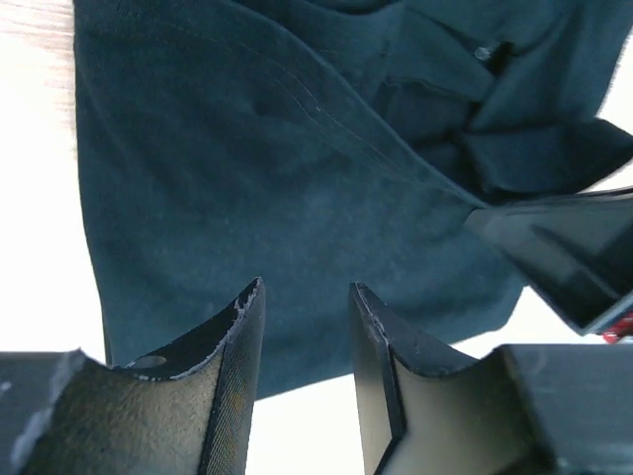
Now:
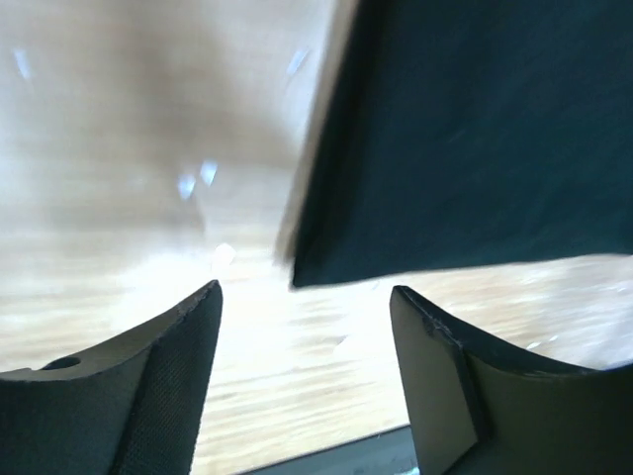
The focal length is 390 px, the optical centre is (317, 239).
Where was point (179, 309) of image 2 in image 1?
on the gripper
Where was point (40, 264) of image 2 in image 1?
out of view
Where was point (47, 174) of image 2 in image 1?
out of view
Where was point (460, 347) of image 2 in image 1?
on the gripper
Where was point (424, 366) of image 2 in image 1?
on the gripper
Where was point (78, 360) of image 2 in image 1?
on the gripper
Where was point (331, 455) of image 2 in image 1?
out of view
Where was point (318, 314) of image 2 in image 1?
hidden
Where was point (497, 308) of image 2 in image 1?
hidden
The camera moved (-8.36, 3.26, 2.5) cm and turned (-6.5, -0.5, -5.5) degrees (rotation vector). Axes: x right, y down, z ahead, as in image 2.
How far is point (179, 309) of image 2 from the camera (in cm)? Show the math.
Same point in image 1: it moves with the camera, so can't triangulate
Estimated depth ~ 11.0 cm
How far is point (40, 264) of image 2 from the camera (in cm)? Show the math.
Same point in image 1: out of view, so can't triangulate
Estimated depth ~ 14.4 cm
